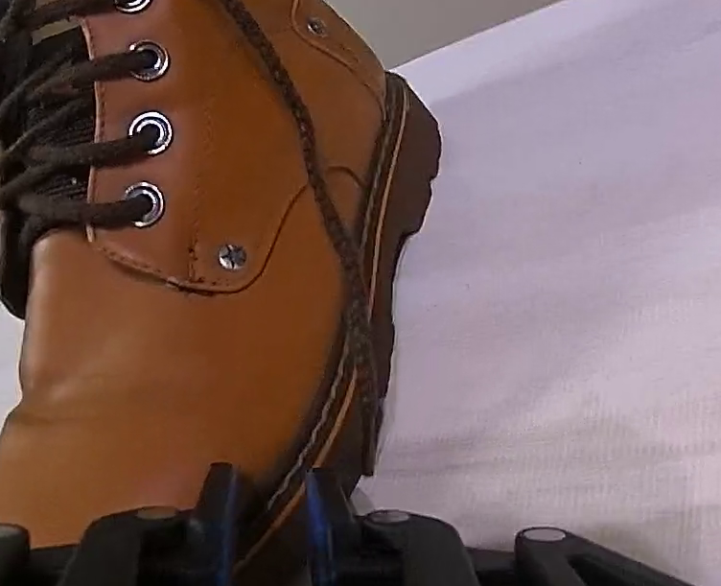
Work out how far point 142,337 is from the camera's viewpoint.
The distance between the lens and point 142,337 is 16.1cm.
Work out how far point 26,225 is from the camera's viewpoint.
The distance between the lens and point 26,225 is 17.6cm.
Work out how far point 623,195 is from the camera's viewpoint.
The distance between the lens and point 623,195 is 19.1cm.
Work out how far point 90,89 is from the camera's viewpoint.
The distance between the lens and point 90,89 is 17.0cm.
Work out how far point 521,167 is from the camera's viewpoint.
The distance between the lens and point 521,167 is 23.2cm.
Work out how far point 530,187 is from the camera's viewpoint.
The distance between the lens and point 530,187 is 22.1cm.
